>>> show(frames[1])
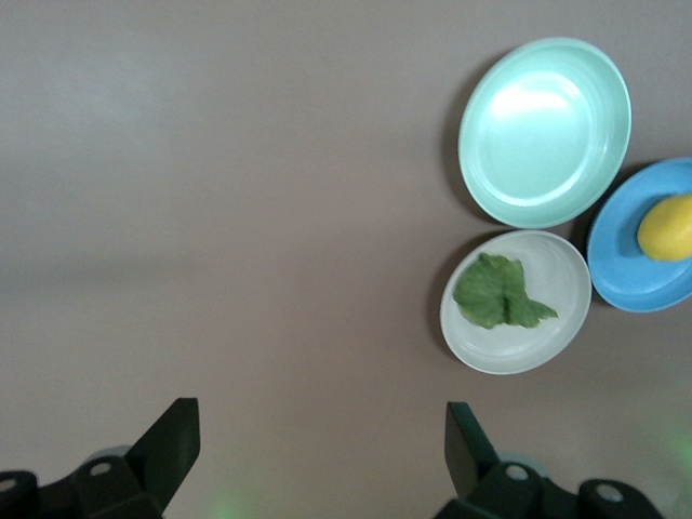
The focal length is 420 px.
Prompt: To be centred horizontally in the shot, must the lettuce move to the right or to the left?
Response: Left

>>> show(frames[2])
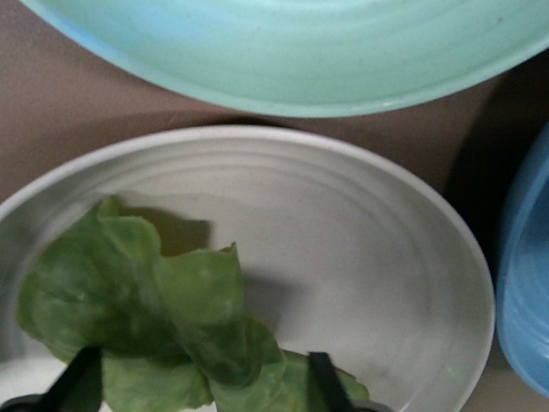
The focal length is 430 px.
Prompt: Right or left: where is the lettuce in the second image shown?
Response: Left

